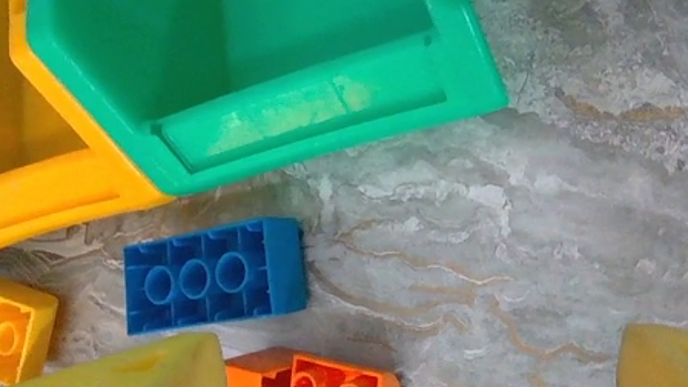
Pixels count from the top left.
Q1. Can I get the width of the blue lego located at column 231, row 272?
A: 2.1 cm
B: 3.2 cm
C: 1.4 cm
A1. B

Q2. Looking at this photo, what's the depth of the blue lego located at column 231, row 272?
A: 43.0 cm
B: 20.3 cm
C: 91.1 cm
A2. B

